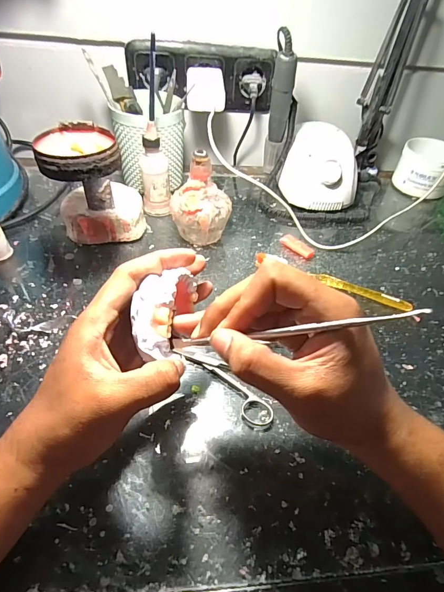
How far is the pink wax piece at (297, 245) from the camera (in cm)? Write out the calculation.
Endpoints: (281, 237), (313, 257)
True span ≈ 5.0 cm
Apparent span = √((313 - 281)² + (257 - 237)²) = 38 px
Focal length ≈ 350 px
Distance = focal length × true span / apparent span = 350 × 5.0 / 38 = 46.1 cm
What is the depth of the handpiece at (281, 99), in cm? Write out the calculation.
Endpoints: (287, 27), (271, 171)
True span ≈ 19.9 cm
Apparent span = √((287 - 271)² + (171 - 27)²) = 145 px
Distance = focal length × true span / apparent span = 350 × 19.9 / 145 = 48.0 cm
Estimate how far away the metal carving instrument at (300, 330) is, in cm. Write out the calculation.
Endpoints: (171, 345), (427, 314)
True span ≈ 13.9 cm
Apparent span = √((427 - 171)² + (345 - 314)²) = 258 px
Distance = focal length × true span / apparent span = 350 × 13.9 / 258 = 18.9 cm
